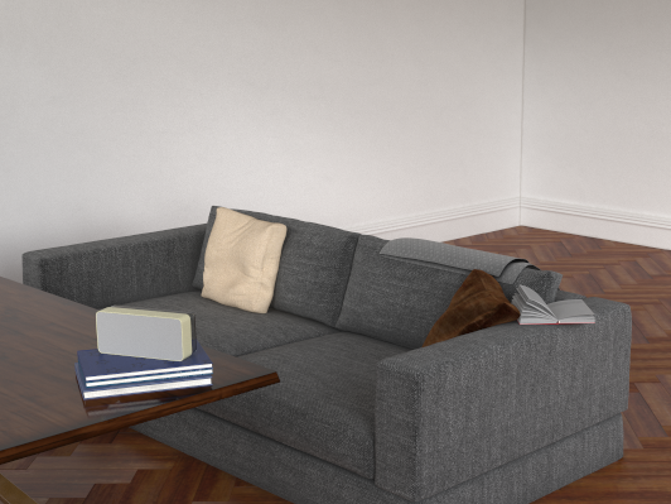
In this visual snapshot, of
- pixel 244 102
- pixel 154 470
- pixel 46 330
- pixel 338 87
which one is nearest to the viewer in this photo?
pixel 46 330

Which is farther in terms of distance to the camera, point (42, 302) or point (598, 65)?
point (598, 65)

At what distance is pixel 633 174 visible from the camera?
8564 millimetres

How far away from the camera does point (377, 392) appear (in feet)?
12.1

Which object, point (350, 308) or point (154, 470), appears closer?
point (154, 470)

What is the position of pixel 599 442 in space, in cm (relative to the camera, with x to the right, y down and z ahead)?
(104, 75, 433)

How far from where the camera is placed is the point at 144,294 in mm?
5725

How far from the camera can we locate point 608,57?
28.1ft

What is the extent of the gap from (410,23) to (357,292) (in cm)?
381

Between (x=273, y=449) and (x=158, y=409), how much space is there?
4.13ft

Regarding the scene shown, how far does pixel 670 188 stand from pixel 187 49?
3770mm

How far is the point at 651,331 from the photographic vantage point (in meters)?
6.24

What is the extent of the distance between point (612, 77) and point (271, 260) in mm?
4310

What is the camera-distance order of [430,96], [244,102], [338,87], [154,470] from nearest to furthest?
[154,470]
[244,102]
[338,87]
[430,96]

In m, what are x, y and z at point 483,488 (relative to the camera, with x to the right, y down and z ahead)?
(0.52, 0.82, 3.86)

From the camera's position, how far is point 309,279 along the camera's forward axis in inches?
205

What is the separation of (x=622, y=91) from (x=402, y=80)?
5.66ft

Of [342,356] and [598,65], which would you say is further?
[598,65]

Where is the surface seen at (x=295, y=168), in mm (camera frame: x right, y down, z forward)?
(-269, -569, 7720)

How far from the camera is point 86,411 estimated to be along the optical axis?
9.65ft

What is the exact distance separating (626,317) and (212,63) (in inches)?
145

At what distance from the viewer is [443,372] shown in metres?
3.63

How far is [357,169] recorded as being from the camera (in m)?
8.12
